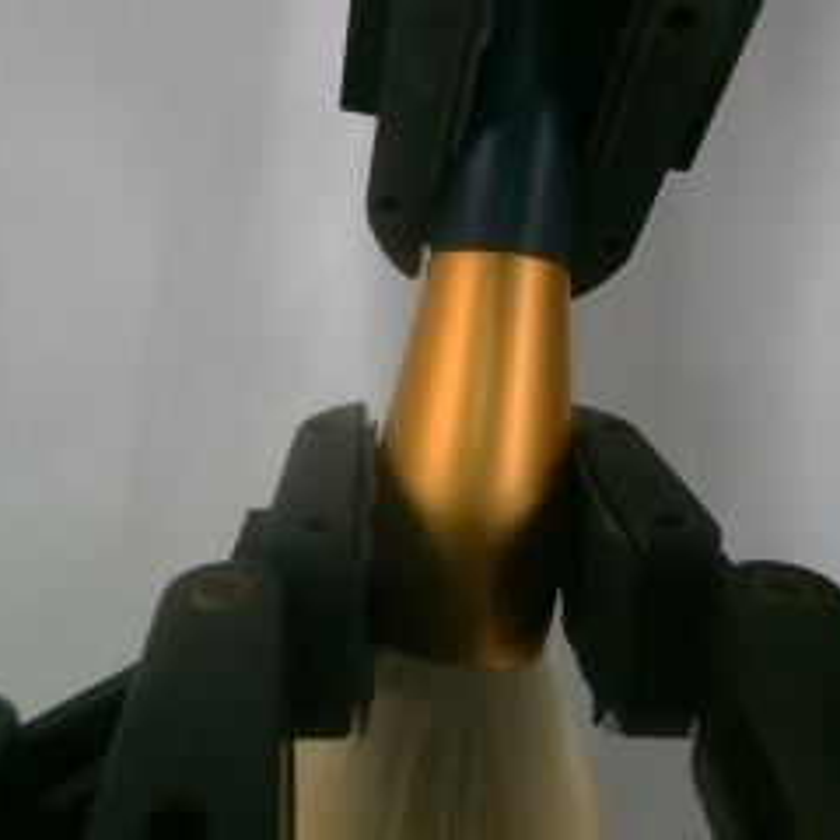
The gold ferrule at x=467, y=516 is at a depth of 7.4 centimetres.
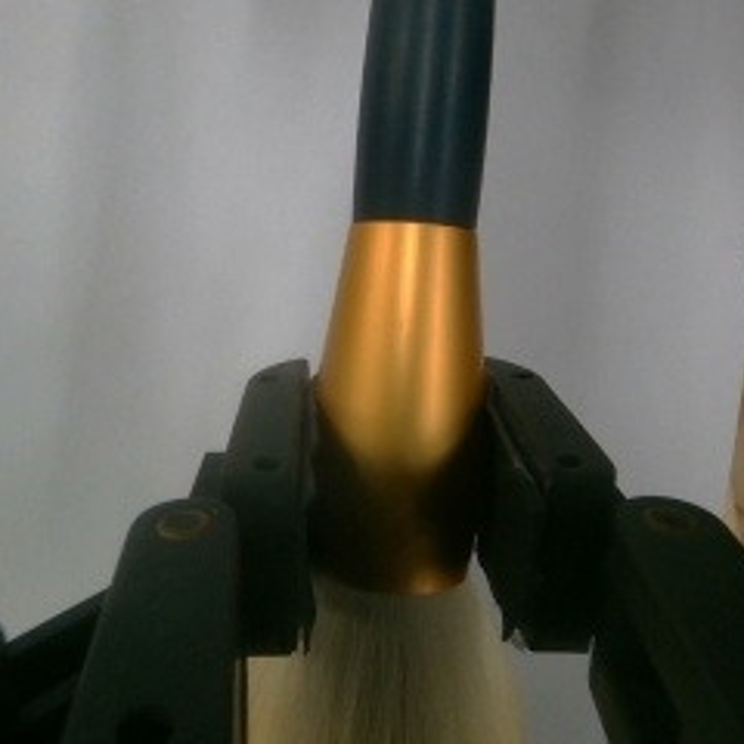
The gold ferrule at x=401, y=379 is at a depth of 7.3 centimetres.
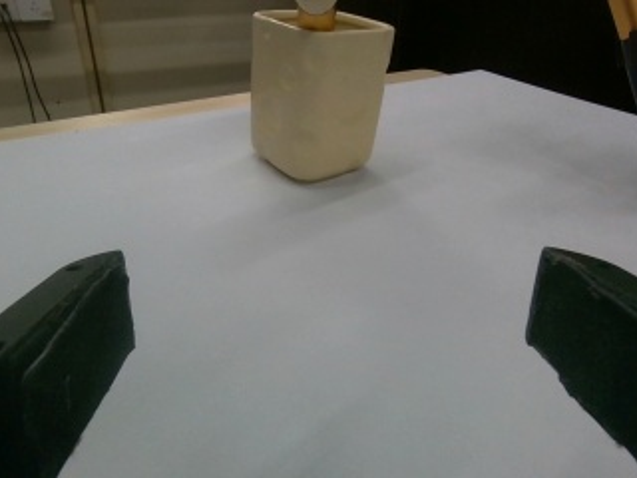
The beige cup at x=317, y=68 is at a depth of 27.6 centimetres.
